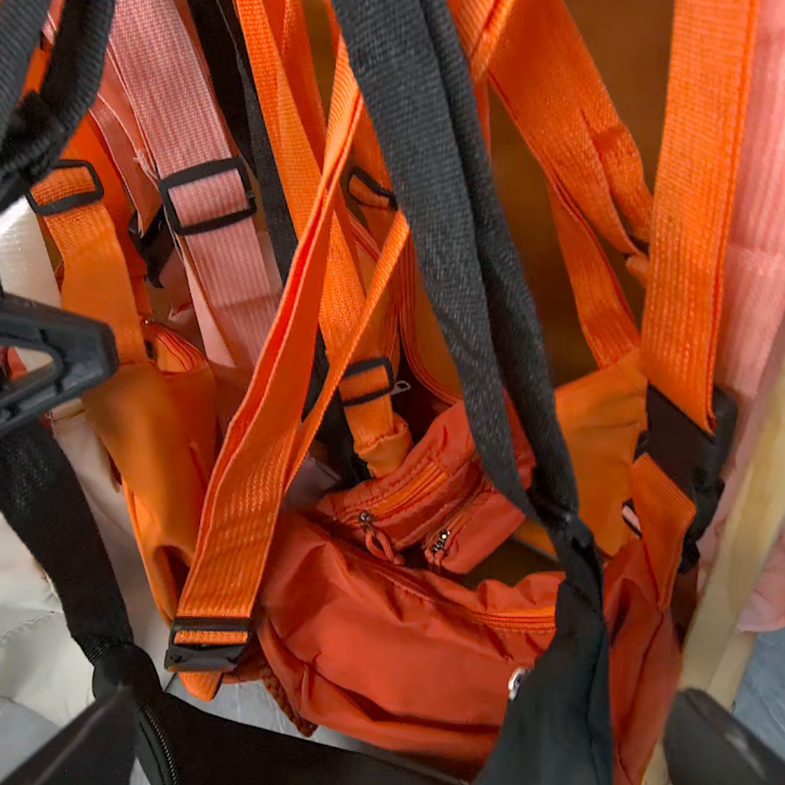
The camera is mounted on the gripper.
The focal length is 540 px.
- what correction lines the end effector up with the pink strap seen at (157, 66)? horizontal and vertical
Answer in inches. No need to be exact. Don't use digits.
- Left: five inches / up: four inches
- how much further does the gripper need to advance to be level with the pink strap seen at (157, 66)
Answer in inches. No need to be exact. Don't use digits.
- Nine inches
